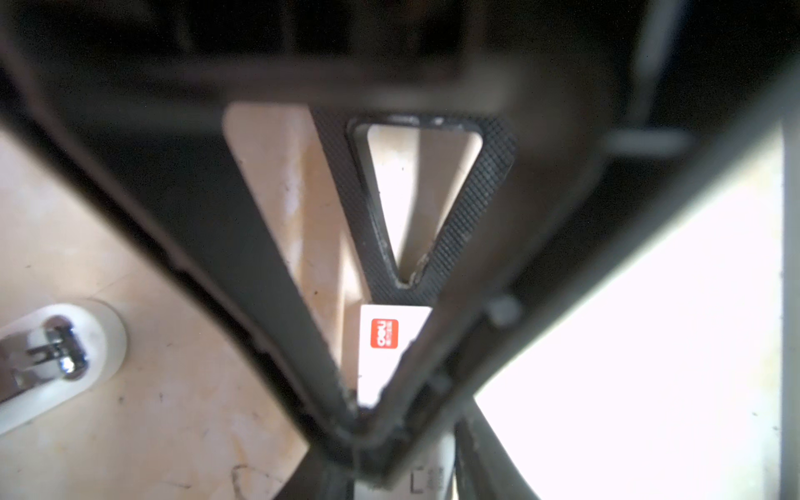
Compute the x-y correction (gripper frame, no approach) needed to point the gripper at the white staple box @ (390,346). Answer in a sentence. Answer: Aligning the claw with the white staple box @ (390,346) in the tool frame takes 0.4 cm to the left and 2.2 cm up.
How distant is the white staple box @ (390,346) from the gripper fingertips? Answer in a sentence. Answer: The fingertips are 2.3 cm from the white staple box @ (390,346).
